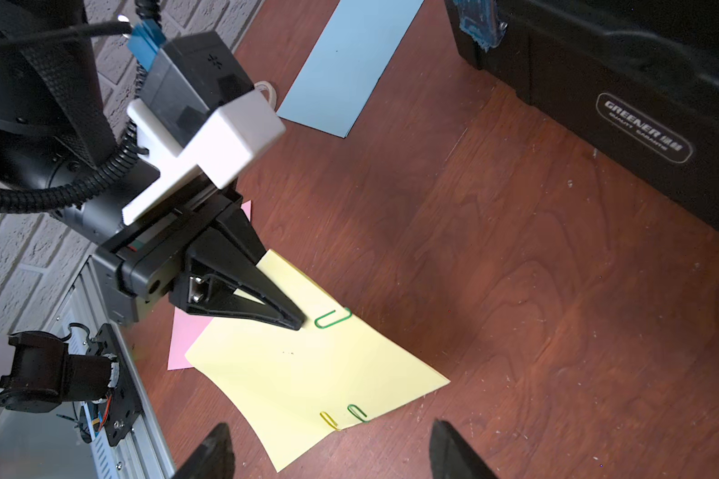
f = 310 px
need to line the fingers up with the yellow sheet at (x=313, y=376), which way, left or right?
In the photo, the yellow sheet at (x=313, y=376) is found to the left of the gripper.
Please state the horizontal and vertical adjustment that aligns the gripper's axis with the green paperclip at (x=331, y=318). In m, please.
The sideways and vertical offset from the gripper's axis to the green paperclip at (x=331, y=318) is 0.003 m left and 0.030 m down.
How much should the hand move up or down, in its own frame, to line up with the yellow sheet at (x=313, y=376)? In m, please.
The gripper's vertical error to the yellow sheet at (x=313, y=376), expressed in its own frame, is 0.094 m down.
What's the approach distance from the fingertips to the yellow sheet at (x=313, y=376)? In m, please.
For the fingertips to be even with the yellow sheet at (x=313, y=376), the arm must advance 0.118 m.
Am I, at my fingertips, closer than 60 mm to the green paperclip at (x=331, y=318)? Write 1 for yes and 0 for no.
0
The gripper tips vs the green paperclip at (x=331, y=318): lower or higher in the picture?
In the picture, the gripper tips appear lower than the green paperclip at (x=331, y=318).
